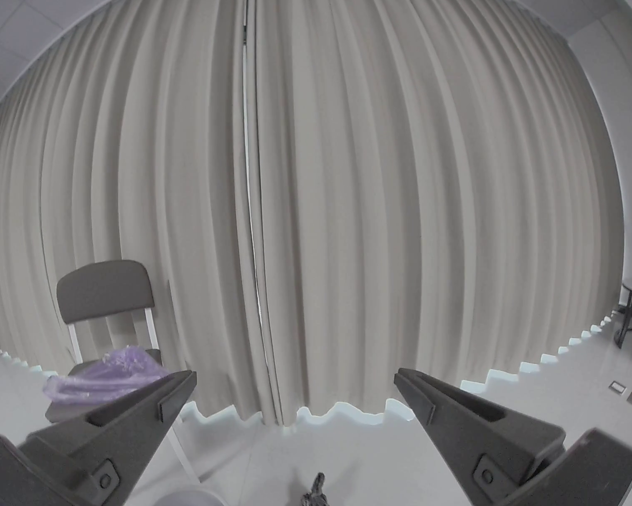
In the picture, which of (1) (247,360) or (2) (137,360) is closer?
(2) (137,360)

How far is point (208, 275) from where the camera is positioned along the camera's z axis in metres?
0.754

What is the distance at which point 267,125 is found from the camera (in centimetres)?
71.1

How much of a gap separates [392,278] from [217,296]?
2.162 ft

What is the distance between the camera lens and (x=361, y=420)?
82.0cm

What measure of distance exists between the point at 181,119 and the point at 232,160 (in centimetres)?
30.9

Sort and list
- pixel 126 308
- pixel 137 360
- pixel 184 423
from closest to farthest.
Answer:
pixel 137 360
pixel 126 308
pixel 184 423

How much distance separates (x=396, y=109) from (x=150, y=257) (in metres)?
1.192

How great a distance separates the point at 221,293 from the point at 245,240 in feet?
0.748

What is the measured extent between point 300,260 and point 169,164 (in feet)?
2.143

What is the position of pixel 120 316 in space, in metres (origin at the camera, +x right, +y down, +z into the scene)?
(-0.937, 0.299, 0.767)

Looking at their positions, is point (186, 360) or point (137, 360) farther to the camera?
point (186, 360)

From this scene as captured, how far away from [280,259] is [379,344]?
19.70 inches

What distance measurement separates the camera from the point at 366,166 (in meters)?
0.751

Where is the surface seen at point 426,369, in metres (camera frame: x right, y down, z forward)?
(0.491, 0.492, 0.822)

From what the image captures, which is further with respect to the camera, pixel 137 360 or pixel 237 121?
pixel 237 121

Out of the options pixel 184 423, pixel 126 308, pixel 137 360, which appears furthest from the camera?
pixel 184 423

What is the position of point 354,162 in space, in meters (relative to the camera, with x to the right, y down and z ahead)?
(0.144, -0.334, 0.778)

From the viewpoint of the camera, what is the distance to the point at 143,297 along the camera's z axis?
0.681 metres

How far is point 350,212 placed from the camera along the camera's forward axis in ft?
2.601

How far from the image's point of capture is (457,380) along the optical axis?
32.75 inches

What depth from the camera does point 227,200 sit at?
774 mm

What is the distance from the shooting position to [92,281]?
1.831 feet
